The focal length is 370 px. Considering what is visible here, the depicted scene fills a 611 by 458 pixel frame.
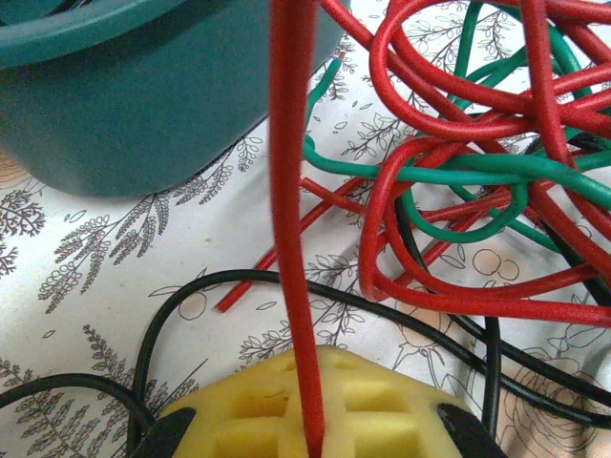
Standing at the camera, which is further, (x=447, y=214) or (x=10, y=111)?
(x=447, y=214)

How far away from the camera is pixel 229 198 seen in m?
0.12

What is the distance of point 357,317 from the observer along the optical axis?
103mm

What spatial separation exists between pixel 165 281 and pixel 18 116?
54 mm

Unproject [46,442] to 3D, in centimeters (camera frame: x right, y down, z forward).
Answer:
(-6.5, 5.2, 9.1)

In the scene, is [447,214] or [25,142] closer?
[25,142]

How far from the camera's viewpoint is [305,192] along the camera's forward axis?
0.410ft

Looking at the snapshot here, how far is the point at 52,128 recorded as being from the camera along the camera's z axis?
85 millimetres

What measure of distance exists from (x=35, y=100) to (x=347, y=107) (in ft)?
0.33

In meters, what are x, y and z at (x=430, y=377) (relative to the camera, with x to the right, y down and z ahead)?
(0.031, 0.038, 0.095)

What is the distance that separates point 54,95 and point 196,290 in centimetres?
5.8

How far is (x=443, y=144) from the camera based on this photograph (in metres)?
0.07

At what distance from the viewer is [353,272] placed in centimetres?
11.0

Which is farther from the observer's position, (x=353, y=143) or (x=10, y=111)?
(x=353, y=143)

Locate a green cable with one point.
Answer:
(458, 172)

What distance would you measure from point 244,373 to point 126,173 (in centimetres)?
6.7

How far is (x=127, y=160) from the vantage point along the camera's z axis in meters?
0.10

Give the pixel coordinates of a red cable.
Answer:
(291, 192)

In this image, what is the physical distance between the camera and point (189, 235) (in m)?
0.12
